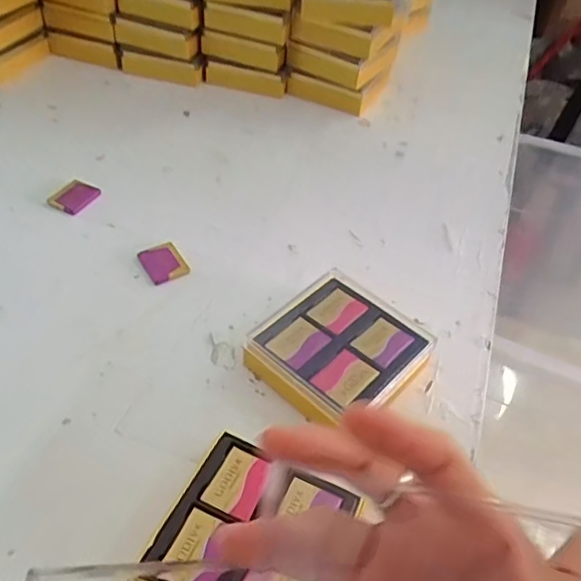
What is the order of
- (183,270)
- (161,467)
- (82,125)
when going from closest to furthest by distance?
1. (161,467)
2. (183,270)
3. (82,125)

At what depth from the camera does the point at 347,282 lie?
446 millimetres

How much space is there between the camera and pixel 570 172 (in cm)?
119.8

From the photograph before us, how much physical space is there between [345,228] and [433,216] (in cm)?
9.4

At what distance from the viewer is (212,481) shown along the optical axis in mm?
329

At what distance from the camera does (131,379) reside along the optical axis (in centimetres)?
40.4

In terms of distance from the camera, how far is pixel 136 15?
68.0 cm

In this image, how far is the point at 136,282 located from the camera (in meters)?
0.470

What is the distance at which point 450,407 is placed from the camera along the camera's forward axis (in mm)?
408

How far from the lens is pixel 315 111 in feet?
2.265

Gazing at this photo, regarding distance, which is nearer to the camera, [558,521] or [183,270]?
[183,270]

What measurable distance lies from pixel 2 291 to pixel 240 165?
0.257 m

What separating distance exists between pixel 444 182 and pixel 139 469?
416mm

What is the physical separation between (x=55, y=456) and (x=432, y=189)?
428 mm

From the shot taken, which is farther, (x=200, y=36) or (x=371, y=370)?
(x=200, y=36)

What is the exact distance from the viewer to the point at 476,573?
8.02 inches

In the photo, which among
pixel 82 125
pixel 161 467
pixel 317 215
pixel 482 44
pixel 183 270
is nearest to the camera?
pixel 161 467

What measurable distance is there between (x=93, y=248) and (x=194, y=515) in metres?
0.271

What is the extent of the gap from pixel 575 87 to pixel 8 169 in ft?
3.478

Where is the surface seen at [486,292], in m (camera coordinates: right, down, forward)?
(0.169, 0.002, 0.490)

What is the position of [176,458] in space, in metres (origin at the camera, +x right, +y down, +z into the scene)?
(-0.074, 0.108, 0.366)

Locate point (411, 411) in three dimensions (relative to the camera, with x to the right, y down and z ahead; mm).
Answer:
(86, 86, 402)

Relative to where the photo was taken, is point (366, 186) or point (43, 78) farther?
point (43, 78)
